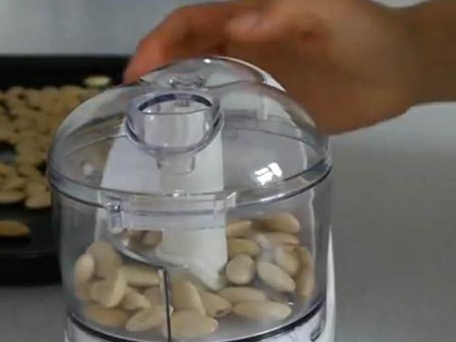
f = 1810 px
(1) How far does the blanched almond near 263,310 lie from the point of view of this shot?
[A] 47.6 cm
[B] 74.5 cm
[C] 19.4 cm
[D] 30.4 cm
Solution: [B]
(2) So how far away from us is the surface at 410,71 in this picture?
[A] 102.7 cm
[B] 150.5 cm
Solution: [A]
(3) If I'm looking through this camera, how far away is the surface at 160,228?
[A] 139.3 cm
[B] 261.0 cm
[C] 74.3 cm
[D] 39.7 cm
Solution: [C]
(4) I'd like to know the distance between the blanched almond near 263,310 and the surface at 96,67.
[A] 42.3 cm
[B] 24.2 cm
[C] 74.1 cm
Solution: [A]
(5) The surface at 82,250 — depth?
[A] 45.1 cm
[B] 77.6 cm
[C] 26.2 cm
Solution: [B]
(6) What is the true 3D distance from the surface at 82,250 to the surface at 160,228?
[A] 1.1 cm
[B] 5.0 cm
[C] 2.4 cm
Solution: [B]
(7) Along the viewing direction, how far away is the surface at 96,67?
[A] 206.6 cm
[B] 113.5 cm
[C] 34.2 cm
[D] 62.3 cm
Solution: [B]
